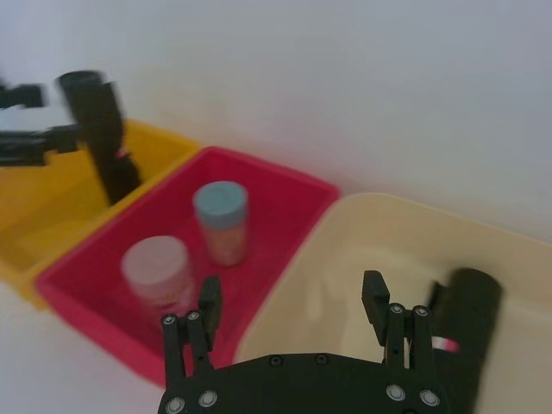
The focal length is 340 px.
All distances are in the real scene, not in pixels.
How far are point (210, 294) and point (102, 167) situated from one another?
11.75 inches

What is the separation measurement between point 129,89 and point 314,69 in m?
0.30

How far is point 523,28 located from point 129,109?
505 mm

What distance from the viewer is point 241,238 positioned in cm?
36.0

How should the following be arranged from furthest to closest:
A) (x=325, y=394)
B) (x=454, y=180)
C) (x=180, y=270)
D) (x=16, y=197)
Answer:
(x=16, y=197) > (x=454, y=180) > (x=180, y=270) > (x=325, y=394)

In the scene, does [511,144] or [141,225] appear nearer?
[511,144]

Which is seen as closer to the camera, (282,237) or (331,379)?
(331,379)

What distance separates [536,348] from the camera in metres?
0.31

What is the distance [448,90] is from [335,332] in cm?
24.7

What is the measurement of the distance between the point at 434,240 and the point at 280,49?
25.5cm

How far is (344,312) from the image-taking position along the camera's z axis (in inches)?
13.45

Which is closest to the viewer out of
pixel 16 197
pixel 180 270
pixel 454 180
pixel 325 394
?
pixel 325 394

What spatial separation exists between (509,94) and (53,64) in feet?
2.05

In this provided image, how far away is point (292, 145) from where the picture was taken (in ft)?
1.39

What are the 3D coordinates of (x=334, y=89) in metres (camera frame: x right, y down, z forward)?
(0.059, -0.122, 0.350)

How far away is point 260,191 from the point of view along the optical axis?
16.89 inches

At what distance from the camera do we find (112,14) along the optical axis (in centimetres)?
42.1

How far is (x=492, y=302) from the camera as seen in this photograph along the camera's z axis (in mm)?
322

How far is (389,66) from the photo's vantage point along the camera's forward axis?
1.016ft

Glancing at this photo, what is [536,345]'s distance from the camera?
0.32 meters

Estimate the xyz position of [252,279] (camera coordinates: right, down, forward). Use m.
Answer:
(-0.027, 0.079, 0.367)

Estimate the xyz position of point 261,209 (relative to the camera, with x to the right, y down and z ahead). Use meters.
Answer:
(-0.020, 0.003, 0.432)

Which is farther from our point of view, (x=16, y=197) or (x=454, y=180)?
(x=16, y=197)
